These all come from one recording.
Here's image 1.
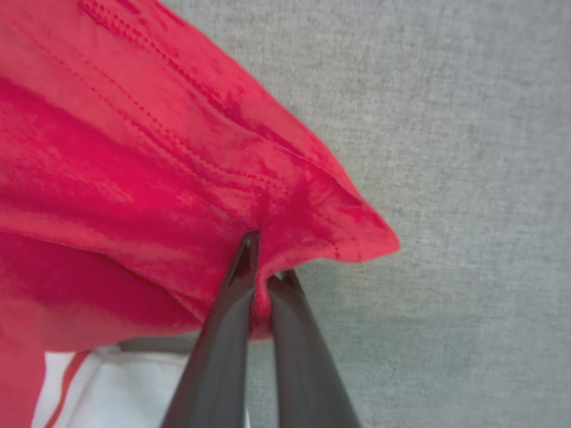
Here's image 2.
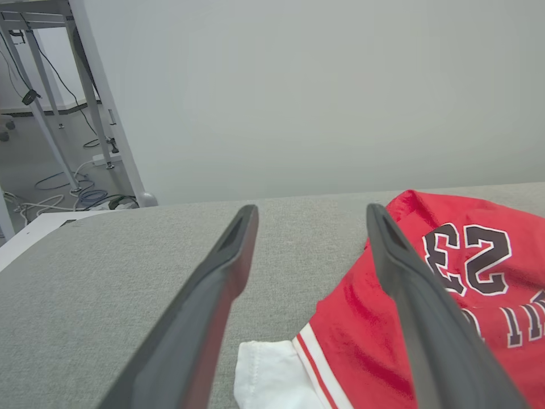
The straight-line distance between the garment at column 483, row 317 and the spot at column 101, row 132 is 167.9cm.
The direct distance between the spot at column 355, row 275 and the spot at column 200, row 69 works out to 51.3cm.
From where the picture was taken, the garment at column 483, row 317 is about 20.2cm away.
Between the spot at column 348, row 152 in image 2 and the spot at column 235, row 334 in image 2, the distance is 50.3cm.
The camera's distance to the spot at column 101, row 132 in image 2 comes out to 145.3cm.
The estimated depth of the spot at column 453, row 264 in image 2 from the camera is 26.8cm.
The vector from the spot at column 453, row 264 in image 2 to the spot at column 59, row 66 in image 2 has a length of 327.0cm.
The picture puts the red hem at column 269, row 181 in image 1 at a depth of 9.0cm.
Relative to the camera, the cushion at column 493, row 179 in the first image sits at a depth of 10.6cm.
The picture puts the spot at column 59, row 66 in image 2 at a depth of 248.5cm.
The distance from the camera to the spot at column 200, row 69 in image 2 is 56.9cm.
